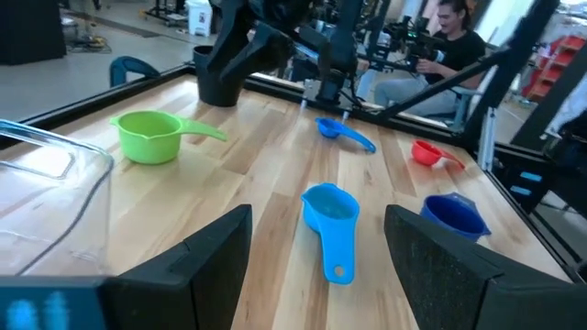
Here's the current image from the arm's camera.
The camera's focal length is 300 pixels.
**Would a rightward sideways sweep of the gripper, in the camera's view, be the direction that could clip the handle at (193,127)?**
No

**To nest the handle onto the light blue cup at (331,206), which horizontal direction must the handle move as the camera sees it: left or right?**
Right

